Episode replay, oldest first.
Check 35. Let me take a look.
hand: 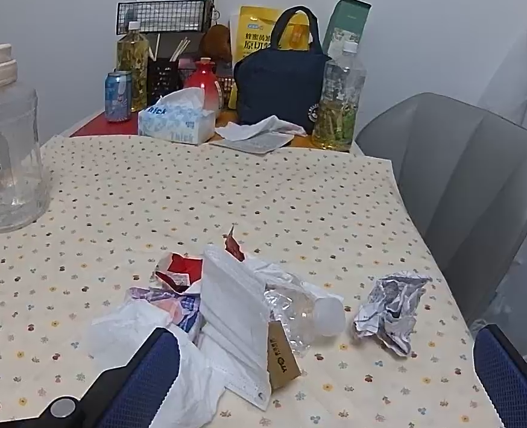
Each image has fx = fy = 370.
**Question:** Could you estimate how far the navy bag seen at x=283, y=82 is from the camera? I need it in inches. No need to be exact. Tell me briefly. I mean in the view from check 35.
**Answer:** Looks like 31 inches.

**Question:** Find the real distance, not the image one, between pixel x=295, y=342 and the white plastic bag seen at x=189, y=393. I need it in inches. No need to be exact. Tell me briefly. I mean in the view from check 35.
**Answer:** About 4 inches.

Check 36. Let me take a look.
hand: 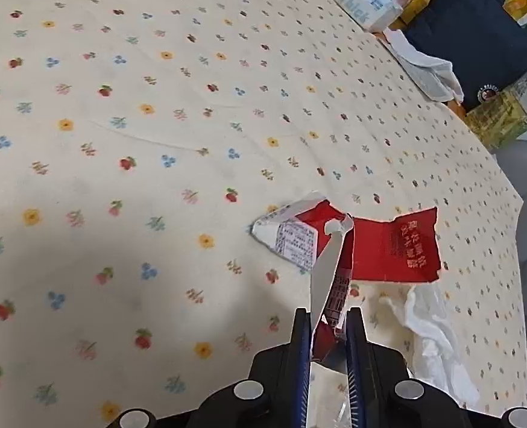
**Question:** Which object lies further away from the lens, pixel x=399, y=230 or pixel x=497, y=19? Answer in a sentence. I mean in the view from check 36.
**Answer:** Pixel x=497, y=19 sits farther back.

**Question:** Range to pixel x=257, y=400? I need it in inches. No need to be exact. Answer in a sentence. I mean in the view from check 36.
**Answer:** It's 3 inches away.

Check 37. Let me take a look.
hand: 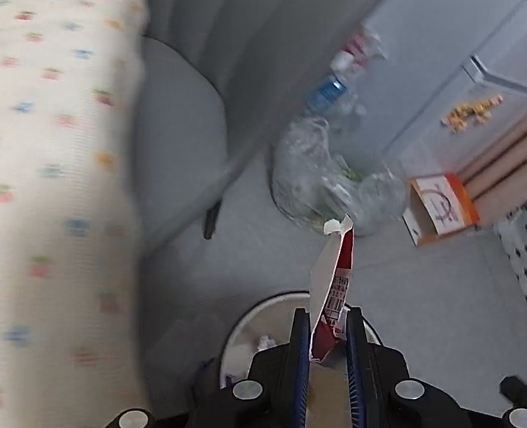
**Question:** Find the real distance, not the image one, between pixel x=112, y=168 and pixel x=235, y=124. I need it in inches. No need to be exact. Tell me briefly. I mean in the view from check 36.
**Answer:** Just about 3 inches.

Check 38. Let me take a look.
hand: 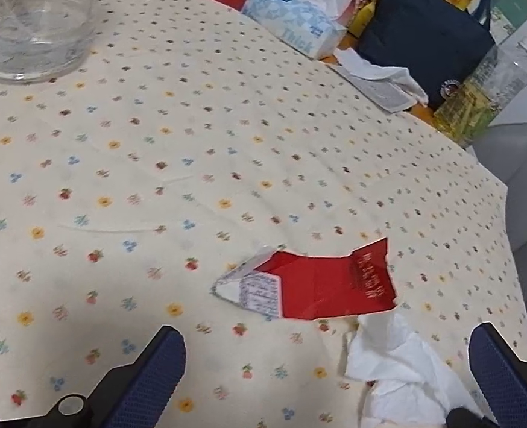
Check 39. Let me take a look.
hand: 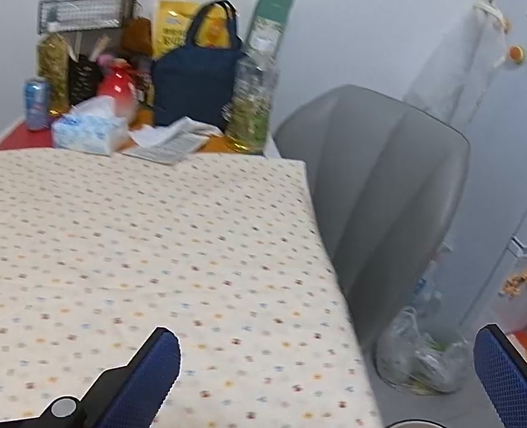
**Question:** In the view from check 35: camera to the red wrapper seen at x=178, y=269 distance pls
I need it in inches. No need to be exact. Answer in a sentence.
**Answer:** The red wrapper seen at x=178, y=269 sits about 15 inches away.

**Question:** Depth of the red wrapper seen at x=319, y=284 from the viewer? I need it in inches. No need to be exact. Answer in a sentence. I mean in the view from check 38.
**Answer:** That's 9 inches.

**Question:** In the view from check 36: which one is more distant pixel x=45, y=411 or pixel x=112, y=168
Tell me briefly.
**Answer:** Farther: pixel x=112, y=168

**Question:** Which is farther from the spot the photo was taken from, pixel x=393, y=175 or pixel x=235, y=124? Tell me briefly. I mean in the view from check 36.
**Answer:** pixel x=393, y=175

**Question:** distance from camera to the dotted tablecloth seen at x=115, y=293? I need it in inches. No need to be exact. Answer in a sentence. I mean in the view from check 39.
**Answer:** I'd estimate 16 inches.

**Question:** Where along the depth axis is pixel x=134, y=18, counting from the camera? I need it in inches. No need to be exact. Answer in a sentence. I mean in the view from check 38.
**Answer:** I'd say 15 inches.

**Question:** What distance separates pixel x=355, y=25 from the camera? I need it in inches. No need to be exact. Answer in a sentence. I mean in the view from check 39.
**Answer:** That's 41 inches.

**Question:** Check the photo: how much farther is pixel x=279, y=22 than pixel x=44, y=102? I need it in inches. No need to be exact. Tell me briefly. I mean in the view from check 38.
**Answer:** 9 inches, approximately.

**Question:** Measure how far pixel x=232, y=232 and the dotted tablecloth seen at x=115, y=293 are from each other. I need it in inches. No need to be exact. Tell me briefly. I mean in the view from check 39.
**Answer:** Roughly 8 inches in a straight line.

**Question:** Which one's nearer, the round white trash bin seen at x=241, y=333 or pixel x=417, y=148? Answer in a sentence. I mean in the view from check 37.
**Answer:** The nearer one is the round white trash bin seen at x=241, y=333.

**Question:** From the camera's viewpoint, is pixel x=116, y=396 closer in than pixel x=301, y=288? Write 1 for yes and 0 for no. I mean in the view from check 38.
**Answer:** 1

